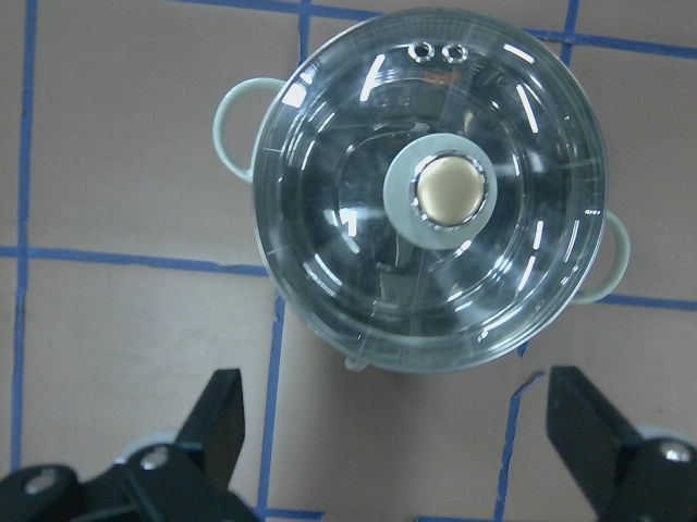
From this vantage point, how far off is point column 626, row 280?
Approx. 49.2 centimeters

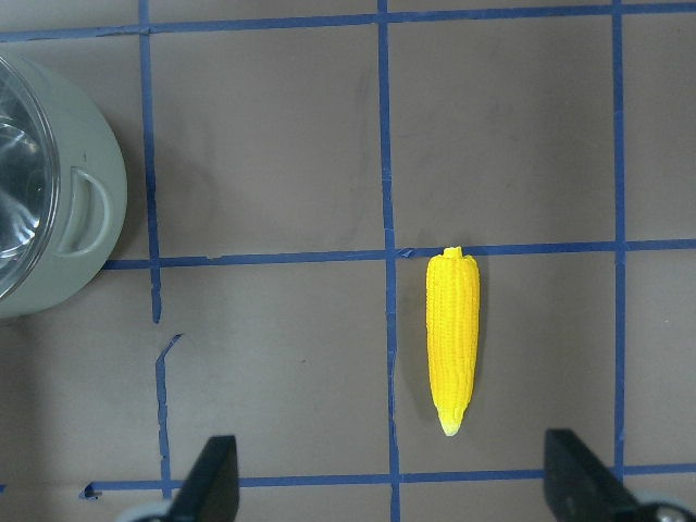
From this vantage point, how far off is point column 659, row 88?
Approx. 50.7 centimeters

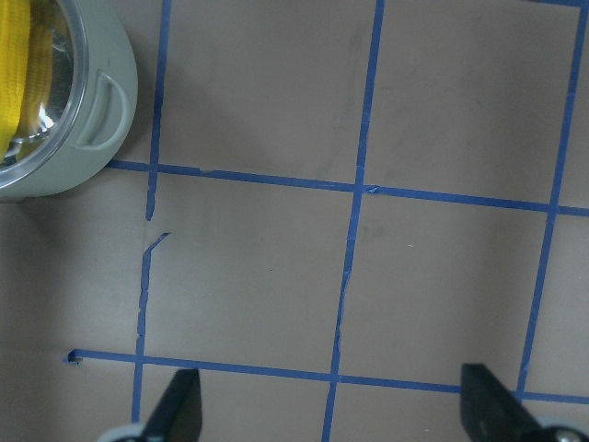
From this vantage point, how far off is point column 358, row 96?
Approx. 49.7 centimeters

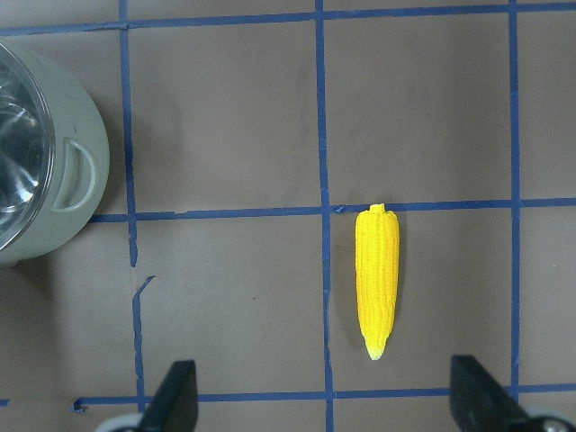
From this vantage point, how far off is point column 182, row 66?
Approx. 51.5 centimeters

